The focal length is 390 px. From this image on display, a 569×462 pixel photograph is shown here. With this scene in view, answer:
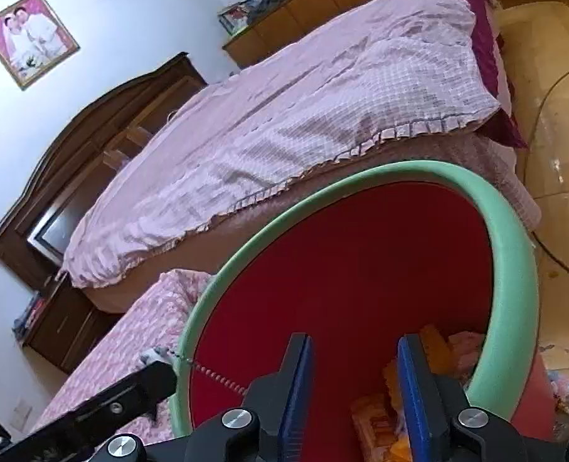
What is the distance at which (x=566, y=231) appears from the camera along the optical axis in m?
0.748

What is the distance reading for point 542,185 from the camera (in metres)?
0.894

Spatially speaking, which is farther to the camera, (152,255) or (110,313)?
(110,313)

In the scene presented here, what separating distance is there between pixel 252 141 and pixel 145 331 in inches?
21.94

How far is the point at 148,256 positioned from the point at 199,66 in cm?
248.2

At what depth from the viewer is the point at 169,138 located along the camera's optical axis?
2.160 meters

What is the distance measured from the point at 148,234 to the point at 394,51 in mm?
861

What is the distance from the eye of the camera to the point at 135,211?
55.77 inches

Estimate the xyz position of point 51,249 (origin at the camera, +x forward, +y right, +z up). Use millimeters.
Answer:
(1898, -1326, -90)

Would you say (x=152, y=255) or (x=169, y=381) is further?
(x=152, y=255)

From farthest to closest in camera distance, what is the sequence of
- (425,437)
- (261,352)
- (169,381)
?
(261,352) > (169,381) > (425,437)

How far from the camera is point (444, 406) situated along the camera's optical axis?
0.076m

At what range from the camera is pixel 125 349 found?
0.419m

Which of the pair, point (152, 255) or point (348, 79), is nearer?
point (348, 79)

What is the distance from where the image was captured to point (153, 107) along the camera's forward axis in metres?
2.622

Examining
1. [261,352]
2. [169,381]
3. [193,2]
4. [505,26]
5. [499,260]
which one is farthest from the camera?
[193,2]

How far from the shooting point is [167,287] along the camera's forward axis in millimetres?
462

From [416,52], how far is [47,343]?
6.379 feet

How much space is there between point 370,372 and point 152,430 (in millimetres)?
226

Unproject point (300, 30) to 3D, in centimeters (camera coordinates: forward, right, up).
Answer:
(290.6, 6.7, 165.1)

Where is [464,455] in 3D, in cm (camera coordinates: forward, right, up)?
(6.3, 3.4, -4.6)

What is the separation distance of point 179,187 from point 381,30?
2.392ft

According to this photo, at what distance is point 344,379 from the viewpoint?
36.2cm
